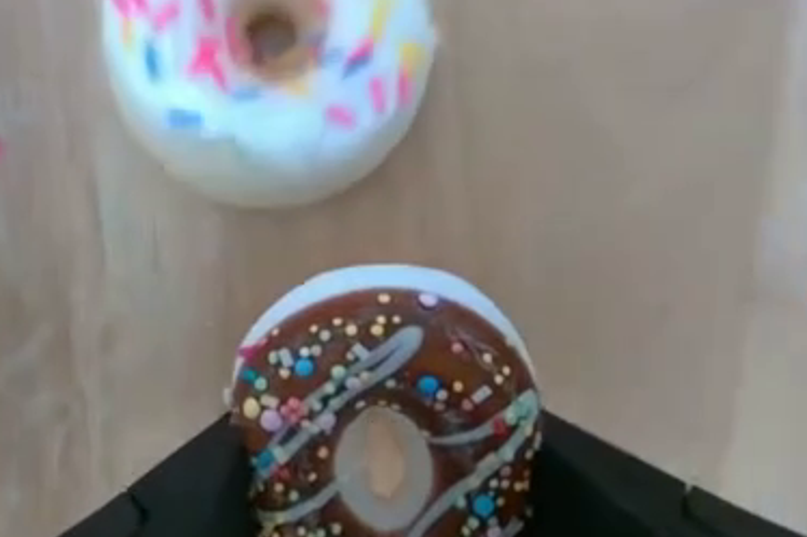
Which direction should the gripper move sideways to line up with the tiny cream donut @ x=268, y=35? left
i want the tiny cream donut @ x=268, y=35 where the tiny brown sprinkled donut @ x=383, y=453 is. how far left/right, up/down and forward/back in camera terms? In cm, please. No need to be exact. right by 1 cm; down by 6 cm; back by 1 cm
